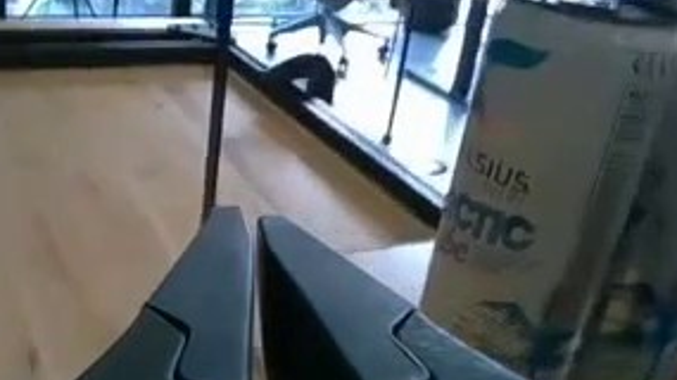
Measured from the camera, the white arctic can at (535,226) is 26 cm away.
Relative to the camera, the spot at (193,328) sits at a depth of 7 cm.
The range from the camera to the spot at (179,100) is 70 cm.
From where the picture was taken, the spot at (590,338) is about 32 cm away.
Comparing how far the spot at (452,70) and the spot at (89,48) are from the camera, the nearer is the spot at (89,48).
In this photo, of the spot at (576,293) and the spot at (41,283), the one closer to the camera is the spot at (576,293).
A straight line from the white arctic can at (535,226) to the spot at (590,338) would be 8 cm long.
